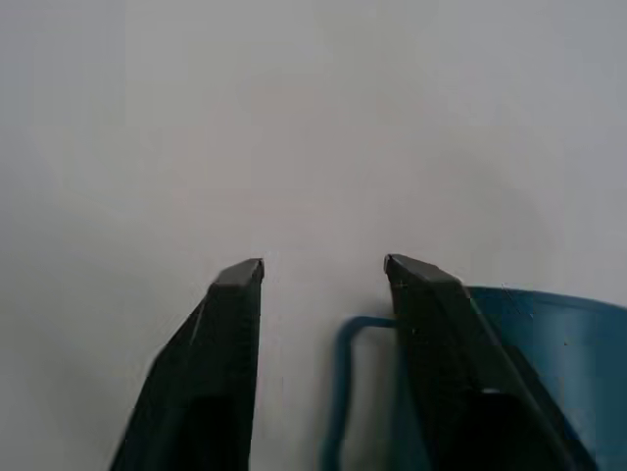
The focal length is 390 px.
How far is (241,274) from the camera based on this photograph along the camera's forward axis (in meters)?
0.08

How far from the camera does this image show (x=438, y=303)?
0.226 feet

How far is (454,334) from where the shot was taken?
63mm

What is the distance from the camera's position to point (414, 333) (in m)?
0.08

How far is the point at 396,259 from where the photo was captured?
3.94 inches

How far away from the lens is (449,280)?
0.248 feet

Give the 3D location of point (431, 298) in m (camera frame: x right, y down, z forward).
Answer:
(0.023, 0.012, 0.072)

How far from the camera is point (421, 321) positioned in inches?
2.96

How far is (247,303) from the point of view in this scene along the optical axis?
7.4cm

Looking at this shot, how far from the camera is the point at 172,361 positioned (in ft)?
0.21

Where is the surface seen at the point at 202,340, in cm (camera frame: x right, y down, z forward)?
(-1.7, 1.7, 6.4)
